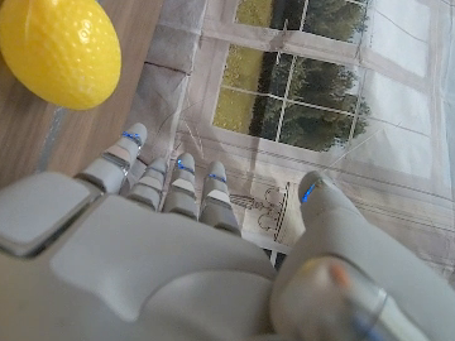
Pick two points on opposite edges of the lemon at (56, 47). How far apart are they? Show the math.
True size ≈ 5.5 cm
Endpoints: (21, 83), (99, 4)
Size in the image = √((99 − 21)² + (83 − 4)²) = 111 px
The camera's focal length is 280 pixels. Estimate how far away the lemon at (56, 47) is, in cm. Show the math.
Distance = focal length × true size ÷ size in the image = 280 × 5.5 ÷ 111 = 13.9 cm
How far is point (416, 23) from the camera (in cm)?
56.3
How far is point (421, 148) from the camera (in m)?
0.51
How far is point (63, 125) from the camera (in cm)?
25.2
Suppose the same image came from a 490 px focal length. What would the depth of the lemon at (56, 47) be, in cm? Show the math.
Distance = focal length × true size ÷ size in the image = 490 × 5.5 ÷ 111 = 24.3 cm
